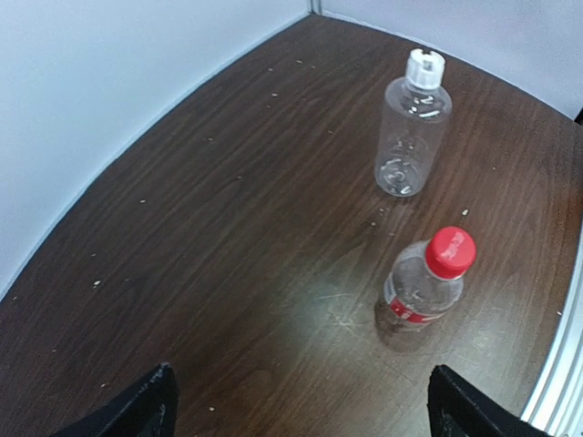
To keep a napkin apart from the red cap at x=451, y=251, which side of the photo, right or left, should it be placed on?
left

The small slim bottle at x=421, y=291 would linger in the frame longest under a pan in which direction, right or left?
right

